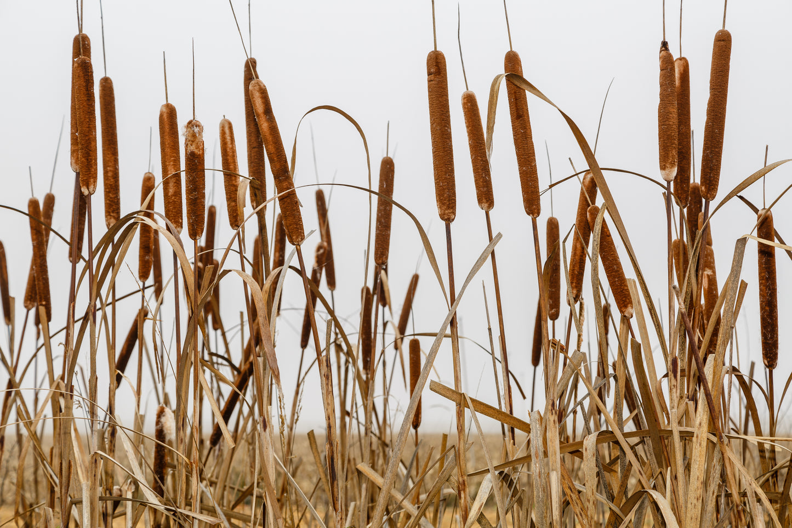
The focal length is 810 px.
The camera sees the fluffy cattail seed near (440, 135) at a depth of 80.3 cm.
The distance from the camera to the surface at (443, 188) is 80.2 cm.
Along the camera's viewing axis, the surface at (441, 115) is 80.3 cm out.
